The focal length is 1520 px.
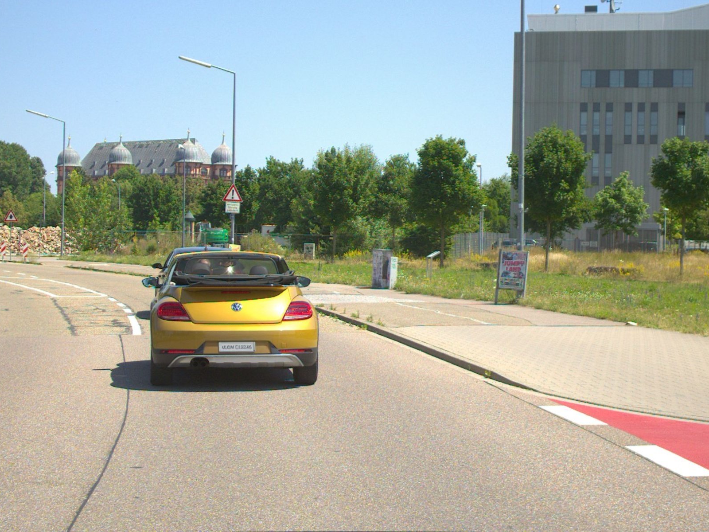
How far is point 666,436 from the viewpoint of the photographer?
1236cm

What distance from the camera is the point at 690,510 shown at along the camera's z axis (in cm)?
902

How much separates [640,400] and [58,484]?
7012mm

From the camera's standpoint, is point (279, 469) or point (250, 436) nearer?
point (279, 469)

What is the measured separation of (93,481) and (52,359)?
399 inches

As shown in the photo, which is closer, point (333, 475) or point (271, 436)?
point (333, 475)

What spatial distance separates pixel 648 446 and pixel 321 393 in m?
4.76

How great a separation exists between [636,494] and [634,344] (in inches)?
469

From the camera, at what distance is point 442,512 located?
8.98 metres

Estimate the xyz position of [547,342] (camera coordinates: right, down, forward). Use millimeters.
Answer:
(2757, 1091, 21667)

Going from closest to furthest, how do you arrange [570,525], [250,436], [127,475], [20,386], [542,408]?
[570,525] → [127,475] → [250,436] → [542,408] → [20,386]

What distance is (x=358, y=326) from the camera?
27.5 m

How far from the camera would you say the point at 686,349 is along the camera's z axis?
66.1ft

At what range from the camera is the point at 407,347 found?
22.0 m

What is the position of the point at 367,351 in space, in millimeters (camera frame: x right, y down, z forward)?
(173, 1179, 21071)

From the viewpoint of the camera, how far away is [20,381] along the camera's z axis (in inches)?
665

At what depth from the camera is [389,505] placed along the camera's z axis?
904 centimetres

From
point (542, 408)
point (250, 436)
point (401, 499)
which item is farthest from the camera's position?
point (542, 408)

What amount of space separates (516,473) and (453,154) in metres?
69.4

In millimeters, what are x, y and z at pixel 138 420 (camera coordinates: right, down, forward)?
(-1887, 1342, 13279)

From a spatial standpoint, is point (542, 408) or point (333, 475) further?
point (542, 408)

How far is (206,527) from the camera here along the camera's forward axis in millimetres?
8416

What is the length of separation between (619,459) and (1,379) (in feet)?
27.8
